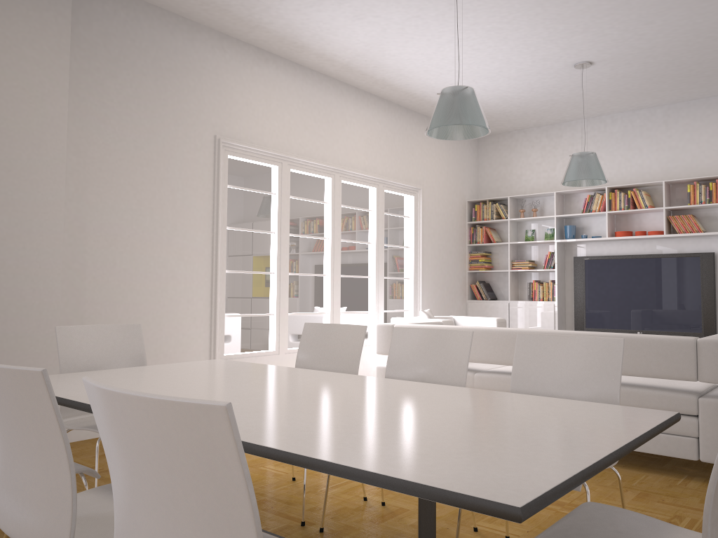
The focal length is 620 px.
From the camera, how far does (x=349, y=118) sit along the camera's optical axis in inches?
280

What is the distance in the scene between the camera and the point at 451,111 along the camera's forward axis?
4255mm

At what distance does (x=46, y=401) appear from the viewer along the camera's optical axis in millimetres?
1440

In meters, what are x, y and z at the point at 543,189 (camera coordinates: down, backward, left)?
(-0.94, -8.79, -2.60)

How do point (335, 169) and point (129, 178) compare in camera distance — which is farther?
point (335, 169)

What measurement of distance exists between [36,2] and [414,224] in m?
4.98

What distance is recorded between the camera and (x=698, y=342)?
3719 millimetres

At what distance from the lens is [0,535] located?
9.21 feet

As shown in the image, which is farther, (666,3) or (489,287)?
(489,287)

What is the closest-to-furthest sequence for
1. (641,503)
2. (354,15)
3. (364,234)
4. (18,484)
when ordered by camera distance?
1. (18,484)
2. (641,503)
3. (354,15)
4. (364,234)

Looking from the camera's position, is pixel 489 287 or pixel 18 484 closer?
pixel 18 484

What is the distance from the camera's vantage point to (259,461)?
4074 millimetres

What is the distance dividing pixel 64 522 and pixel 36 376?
0.36 metres

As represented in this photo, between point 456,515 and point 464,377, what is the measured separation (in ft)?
2.42

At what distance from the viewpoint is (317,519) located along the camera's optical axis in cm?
304

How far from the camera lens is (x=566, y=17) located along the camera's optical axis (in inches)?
212

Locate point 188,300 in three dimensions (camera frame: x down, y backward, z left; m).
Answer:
(0.39, -5.36, 1.47)

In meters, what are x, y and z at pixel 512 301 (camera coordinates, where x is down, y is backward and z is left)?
(0.63, -8.60, -2.12)

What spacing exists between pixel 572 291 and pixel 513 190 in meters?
1.71

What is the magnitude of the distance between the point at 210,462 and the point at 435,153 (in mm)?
7780

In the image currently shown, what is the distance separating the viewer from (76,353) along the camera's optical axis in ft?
10.4

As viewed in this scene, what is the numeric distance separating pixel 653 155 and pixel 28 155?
7.04 m

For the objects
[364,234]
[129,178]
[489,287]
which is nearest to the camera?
[129,178]
